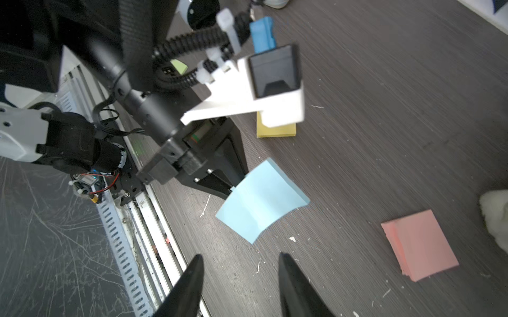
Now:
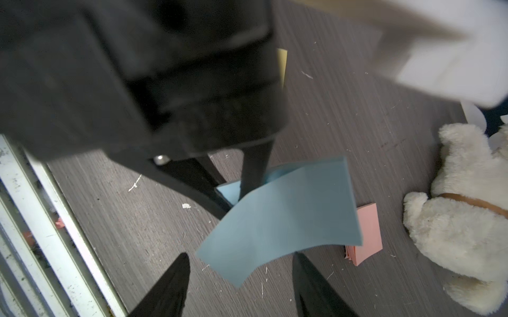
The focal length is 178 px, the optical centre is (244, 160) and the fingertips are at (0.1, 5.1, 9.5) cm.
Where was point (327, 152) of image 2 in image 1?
[352, 165]
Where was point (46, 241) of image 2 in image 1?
[162, 252]
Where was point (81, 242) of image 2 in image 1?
[177, 252]
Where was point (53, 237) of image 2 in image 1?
[165, 249]
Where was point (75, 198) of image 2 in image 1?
[174, 224]
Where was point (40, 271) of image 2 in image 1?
[160, 269]
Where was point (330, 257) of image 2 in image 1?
[381, 272]
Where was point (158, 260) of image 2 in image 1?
[221, 266]
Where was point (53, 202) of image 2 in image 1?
[164, 227]
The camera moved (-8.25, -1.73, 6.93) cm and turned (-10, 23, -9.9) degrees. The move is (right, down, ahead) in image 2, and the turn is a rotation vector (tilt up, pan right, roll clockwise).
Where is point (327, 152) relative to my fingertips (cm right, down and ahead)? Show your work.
Same point in image 1: (352, 165)
Lens distortion: small
Corrected for the turn = (352, 165) rotated by (10, -23, 9.9) degrees = (271, 145)
Shift in x = 271 - 327 = -56 px
Pixels from centre = 271 - 244 = 27 px
Depth = (focal length * move right - pixels from centre * move ahead) / shift = (178 * (-8.25) - 27 * 6.93) / (-56) = (-1468.5 - 187.11) / (-56) = -1655.61 / (-56) = 29.6 cm
Right of the camera = (x - centre x) * depth / focal length = (327 - 244) * 29.6 / 178 = 13.8 cm
Down from the camera = (y - centre y) * depth / focal length = (152 - 160) * 29.6 / 178 = -1.3 cm
Offset = (right, down, depth) - fingertips = (13.8, -1.3, 29.6) - (0.1, 5.1, 9.5) = (13.7, -6.4, 20.1) cm
If I closed now, would that point be between the fingertips? no
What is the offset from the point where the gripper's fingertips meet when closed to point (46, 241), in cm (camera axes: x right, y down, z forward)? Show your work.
Same point in image 1: (162, 252)
Lens distortion: small, but non-square pixels can throw off triangulation
Depth by eye ~ 20.5 cm
Right of the camera ~ -22.9 cm
Down from the camera ~ 8.8 cm
Offset = (right, down, depth) - fingertips = (-22.9, 8.8, 20.5) - (0.1, 5.1, 9.5) = (-23.0, 3.7, 11.0) cm
If I closed now, would that point be between the fingertips? no
